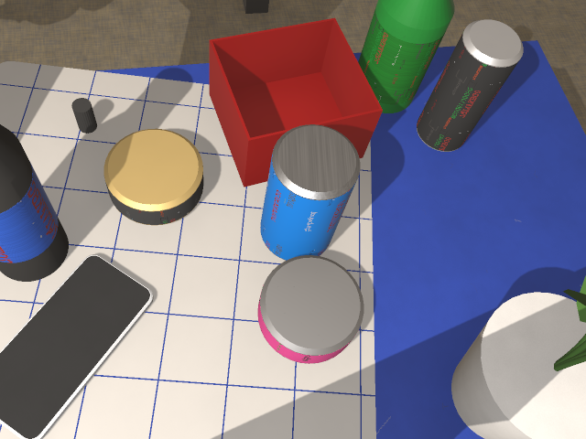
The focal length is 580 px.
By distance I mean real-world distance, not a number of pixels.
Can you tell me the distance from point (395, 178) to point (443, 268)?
10.1 centimetres

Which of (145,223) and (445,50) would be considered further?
(445,50)

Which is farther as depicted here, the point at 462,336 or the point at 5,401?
the point at 462,336

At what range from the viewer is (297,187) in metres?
0.412

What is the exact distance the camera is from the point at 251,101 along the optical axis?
0.590 meters

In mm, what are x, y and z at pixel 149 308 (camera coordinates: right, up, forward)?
(-119, -74, 482)

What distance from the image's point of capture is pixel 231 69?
1.855 feet

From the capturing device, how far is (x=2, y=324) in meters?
0.461

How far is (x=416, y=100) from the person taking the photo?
0.623m

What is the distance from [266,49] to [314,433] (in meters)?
0.350

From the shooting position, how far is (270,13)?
1.843 meters

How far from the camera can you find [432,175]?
0.581 metres

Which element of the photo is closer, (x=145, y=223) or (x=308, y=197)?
(x=308, y=197)

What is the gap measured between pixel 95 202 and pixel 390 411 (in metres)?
0.311

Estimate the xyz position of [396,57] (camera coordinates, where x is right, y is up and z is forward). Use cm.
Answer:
(9.5, 15.1, 53.8)

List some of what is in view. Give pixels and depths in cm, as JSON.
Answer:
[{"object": "can", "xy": [154, 176], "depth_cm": 50.0}, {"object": "cap", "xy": [84, 115], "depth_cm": 52.9}, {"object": "bin", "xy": [287, 91], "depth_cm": 60.2}]

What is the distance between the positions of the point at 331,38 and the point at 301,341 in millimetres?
300

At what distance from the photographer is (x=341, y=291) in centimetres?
47.3
